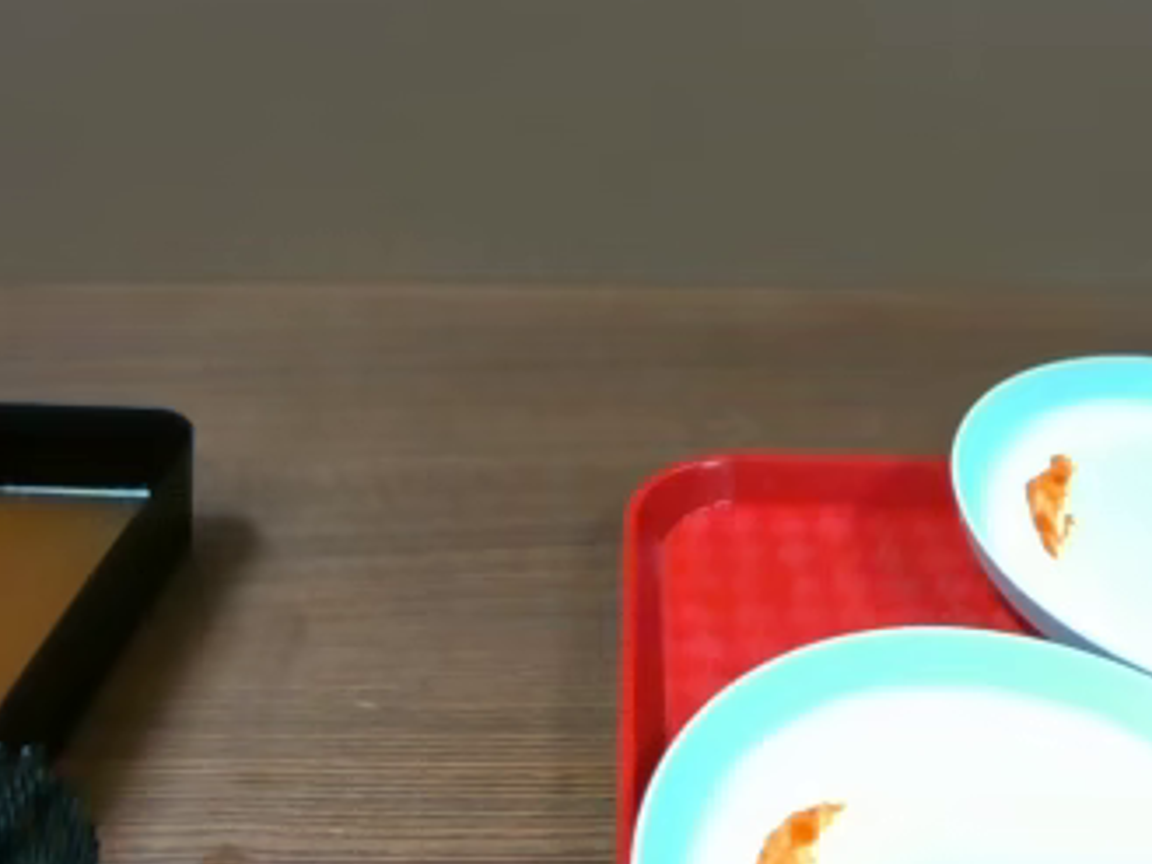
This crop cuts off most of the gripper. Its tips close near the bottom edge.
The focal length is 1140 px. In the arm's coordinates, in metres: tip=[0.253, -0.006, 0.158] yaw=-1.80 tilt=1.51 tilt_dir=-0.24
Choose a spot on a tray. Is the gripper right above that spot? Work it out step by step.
Tray: pixel (705, 578)
Spot straight below the gripper: below the image
Gap right in the image ≈ 0.026 m
Gap up in the image ≈ 0.253 m
Image right, in the arm's axes = (cos(yaw), sin(yaw)) = (cos(-1.80), sin(-1.80)) = (-0.227, -0.974)
Image up, in the arm's axes = (-sin(yaw), cos(yaw)) = (0.974, -0.227)
Move = gap right · image right + gap up · image up = 0.026 · (-0.227, -0.974) + 0.253 · (0.974, -0.227) = (0.241, -0.083) m
Goal = tip + move = (0.253, -0.006) + (0.241, -0.083) = (0.494, -0.089) m
Length of the move = √(0.241² + (-0.083)²) = 0.255 m
Lined up (within 0.02 m)? 0.255 ≥ 0.02, so no
